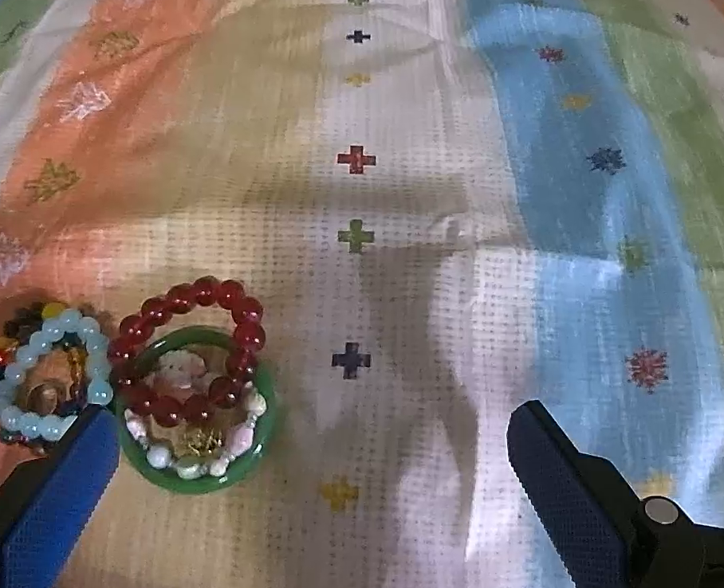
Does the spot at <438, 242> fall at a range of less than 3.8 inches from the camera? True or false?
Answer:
False
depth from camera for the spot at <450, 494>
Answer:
7.1 inches
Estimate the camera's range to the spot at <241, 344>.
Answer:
7.7 inches
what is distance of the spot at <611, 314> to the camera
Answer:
8.4 inches
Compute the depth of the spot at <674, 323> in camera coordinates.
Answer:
8.3 inches
